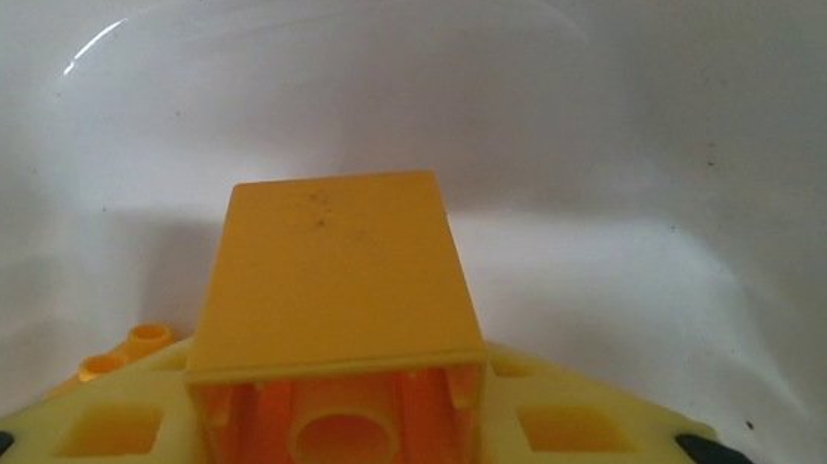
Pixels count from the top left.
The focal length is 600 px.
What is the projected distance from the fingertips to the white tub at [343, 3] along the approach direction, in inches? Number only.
2.0
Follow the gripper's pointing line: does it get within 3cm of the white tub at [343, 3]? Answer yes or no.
no
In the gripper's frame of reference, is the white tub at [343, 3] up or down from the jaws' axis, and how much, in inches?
up: 1.8
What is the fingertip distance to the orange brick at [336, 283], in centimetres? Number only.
2.4
